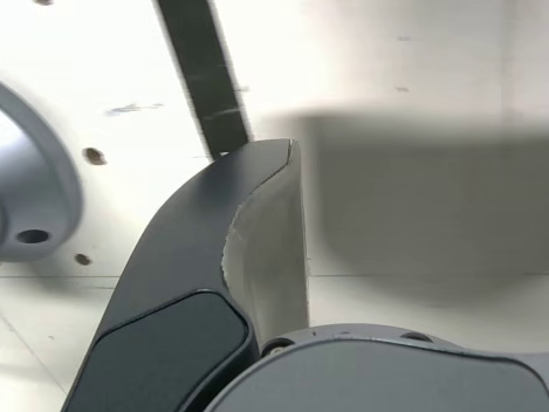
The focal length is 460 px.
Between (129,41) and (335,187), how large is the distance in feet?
0.309

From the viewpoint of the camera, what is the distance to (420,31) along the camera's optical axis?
13.9 cm

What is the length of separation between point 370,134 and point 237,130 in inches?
1.99

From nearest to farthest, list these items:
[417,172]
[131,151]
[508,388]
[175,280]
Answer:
[508,388] < [175,280] < [417,172] < [131,151]

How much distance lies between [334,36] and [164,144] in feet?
0.267

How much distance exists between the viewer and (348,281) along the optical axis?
0.702 ft

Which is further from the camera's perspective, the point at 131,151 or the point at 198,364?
the point at 131,151

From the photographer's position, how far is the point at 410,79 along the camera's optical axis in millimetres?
149

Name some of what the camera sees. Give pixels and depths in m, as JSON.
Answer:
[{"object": "black strip", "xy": [193, 45], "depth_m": 0.158}]

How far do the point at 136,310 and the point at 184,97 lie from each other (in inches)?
4.47

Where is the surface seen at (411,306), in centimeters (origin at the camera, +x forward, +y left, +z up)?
(21.6, -6.5, -4.7)

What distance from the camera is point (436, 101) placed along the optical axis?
0.152 m

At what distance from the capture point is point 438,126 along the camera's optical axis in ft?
0.518

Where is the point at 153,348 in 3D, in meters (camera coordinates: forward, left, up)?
(0.068, 0.017, -0.021)

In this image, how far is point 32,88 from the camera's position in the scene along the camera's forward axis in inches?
7.22

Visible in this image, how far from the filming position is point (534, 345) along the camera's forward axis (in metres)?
0.216

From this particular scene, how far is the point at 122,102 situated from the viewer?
0.178 meters

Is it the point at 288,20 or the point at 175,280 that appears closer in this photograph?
the point at 175,280
